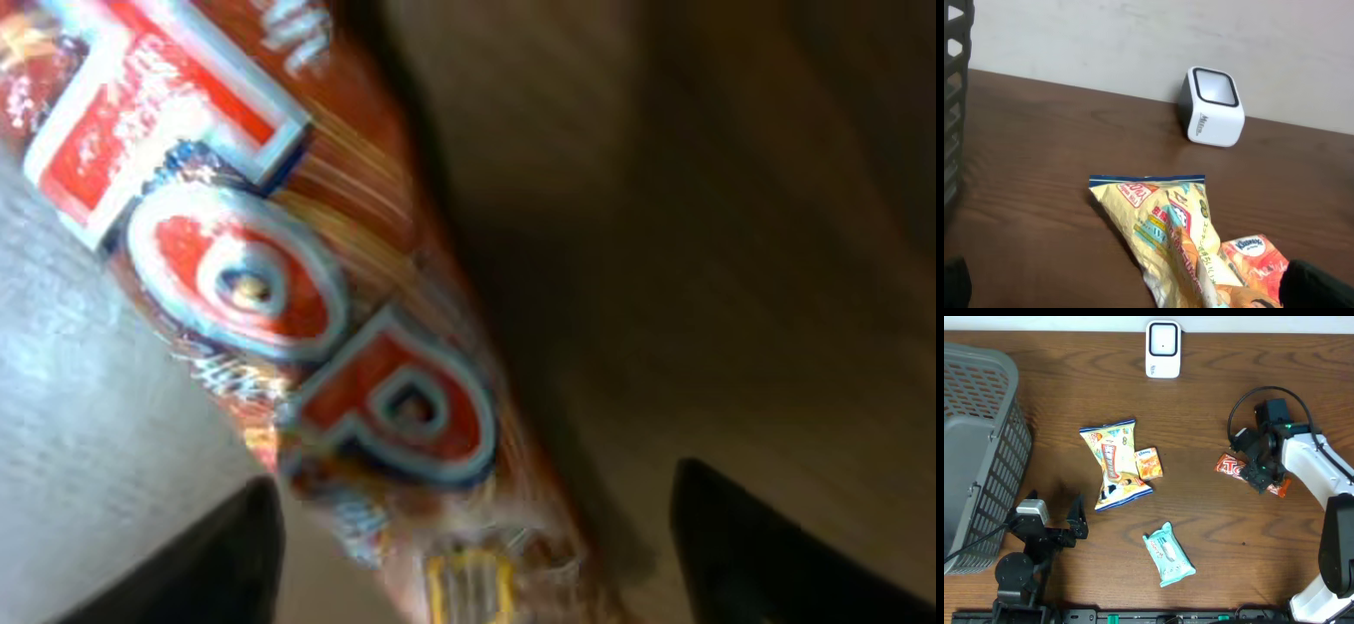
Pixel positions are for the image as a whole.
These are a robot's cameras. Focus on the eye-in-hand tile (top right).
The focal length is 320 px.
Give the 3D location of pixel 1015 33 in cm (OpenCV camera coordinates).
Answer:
(-22.3, -20.2, 52.9)

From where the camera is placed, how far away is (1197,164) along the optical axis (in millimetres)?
478

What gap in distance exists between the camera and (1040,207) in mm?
325

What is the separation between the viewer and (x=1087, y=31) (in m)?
0.545

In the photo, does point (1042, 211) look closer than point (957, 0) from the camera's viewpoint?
No

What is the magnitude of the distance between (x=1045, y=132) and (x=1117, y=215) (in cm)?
20.2

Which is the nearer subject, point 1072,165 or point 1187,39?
point 1072,165

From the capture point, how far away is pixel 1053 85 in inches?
22.72

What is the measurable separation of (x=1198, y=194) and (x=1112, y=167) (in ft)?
0.453

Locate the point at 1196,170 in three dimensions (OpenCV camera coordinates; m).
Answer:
(0.067, 0.024, 0.464)

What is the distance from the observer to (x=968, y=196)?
12.26 inches

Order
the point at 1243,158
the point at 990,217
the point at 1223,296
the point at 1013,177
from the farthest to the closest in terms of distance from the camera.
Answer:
the point at 1243,158, the point at 1013,177, the point at 990,217, the point at 1223,296

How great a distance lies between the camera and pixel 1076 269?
27.7cm

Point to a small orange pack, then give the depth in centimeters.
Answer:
(1257, 262), 30.4 centimeters

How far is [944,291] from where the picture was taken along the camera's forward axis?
78 millimetres

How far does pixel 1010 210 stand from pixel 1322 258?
34.9 centimetres

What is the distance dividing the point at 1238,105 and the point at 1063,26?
316 mm

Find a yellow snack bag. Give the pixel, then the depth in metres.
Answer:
[1177, 252], 0.253 metres

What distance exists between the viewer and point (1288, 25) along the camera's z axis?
59.5cm

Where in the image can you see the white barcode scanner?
(1214, 107)
